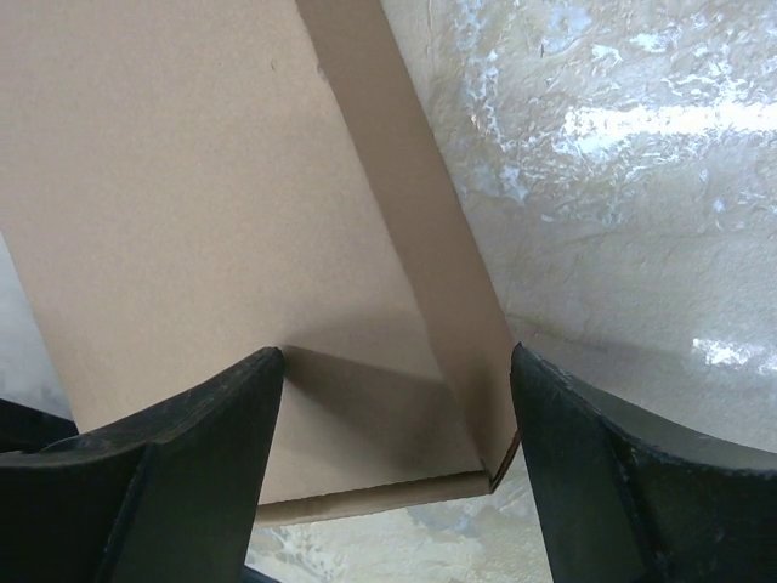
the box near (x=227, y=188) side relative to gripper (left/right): left
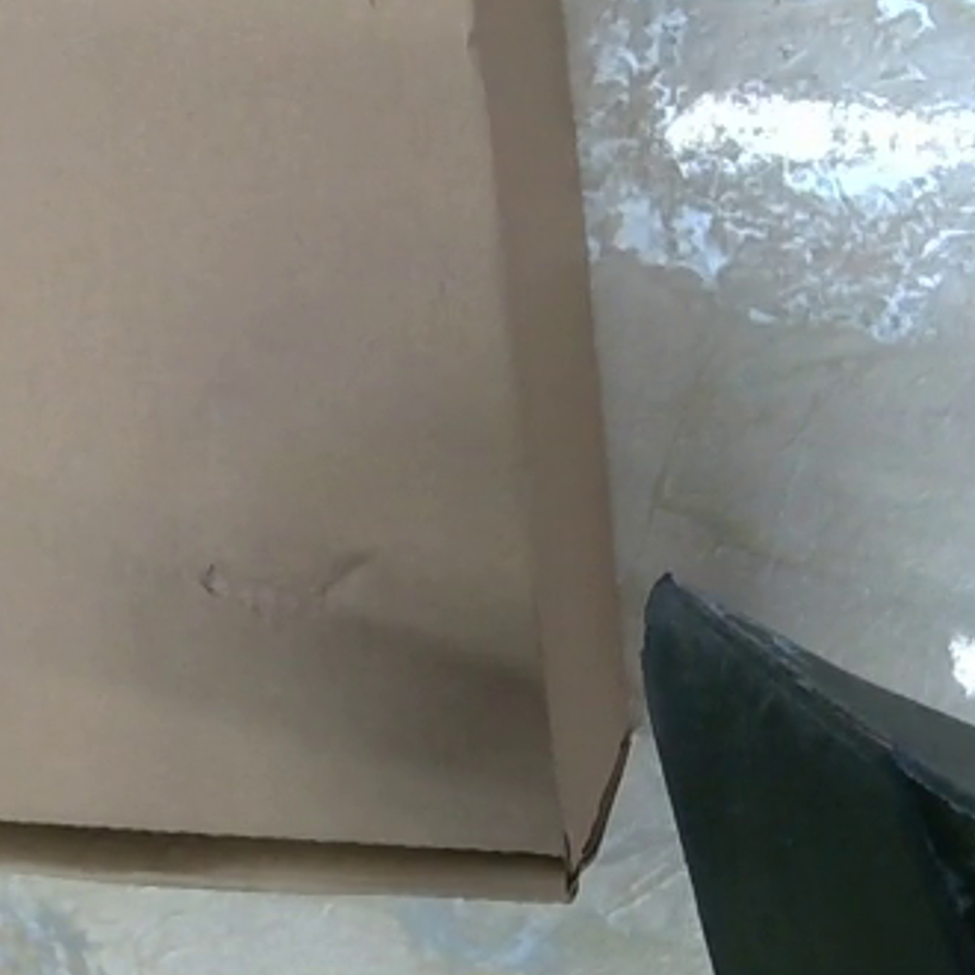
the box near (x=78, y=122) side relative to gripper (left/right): left
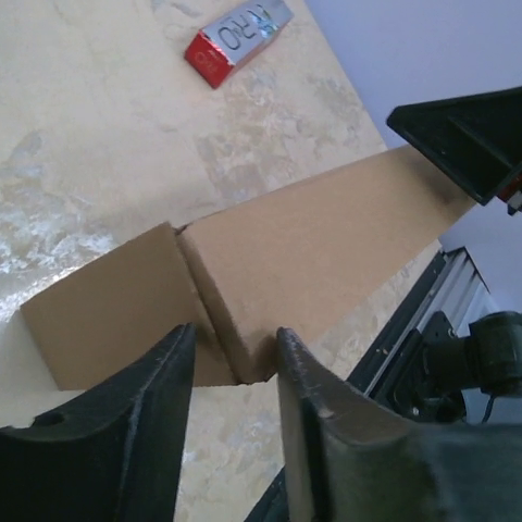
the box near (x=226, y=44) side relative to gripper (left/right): left
